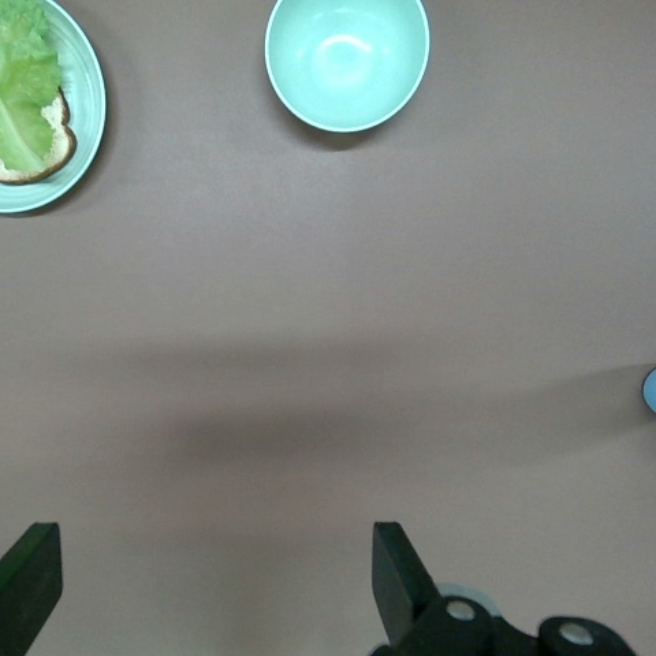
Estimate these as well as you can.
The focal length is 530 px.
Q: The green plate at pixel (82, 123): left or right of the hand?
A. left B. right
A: A
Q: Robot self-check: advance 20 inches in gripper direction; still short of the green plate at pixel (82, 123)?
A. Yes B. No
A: B
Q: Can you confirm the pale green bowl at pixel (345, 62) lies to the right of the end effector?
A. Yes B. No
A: A
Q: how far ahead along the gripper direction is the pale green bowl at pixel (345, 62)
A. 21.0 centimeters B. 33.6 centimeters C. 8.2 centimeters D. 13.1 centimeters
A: B
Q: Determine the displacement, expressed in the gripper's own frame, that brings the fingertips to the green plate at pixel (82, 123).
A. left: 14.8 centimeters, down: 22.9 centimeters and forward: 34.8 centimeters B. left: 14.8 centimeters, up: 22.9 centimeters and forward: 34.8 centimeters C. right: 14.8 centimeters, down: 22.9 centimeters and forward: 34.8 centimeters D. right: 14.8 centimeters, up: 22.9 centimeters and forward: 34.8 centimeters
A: B
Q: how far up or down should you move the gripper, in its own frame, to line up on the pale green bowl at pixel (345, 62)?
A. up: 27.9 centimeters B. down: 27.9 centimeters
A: A
